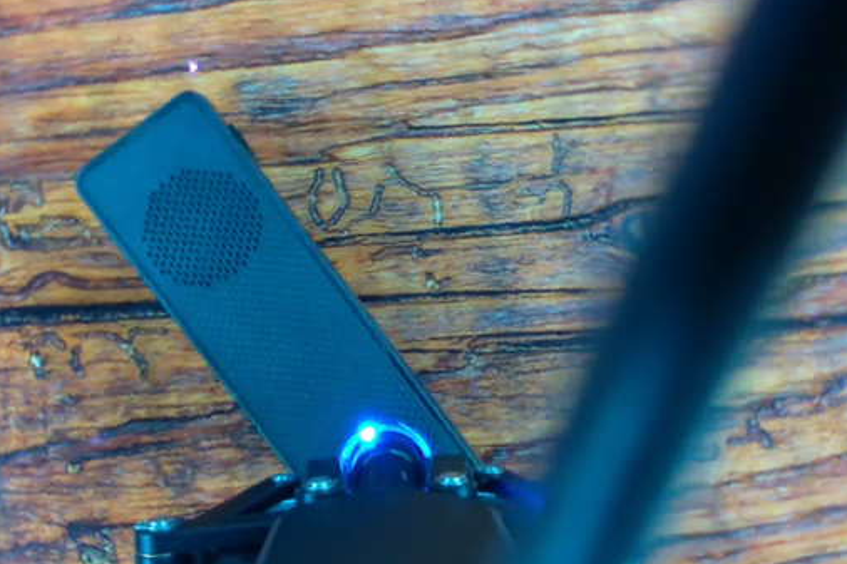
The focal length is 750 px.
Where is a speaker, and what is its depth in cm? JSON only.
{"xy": [205, 230], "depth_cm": 28.3}
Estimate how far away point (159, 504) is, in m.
0.352
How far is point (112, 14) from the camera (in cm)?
34.0
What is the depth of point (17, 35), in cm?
34.3
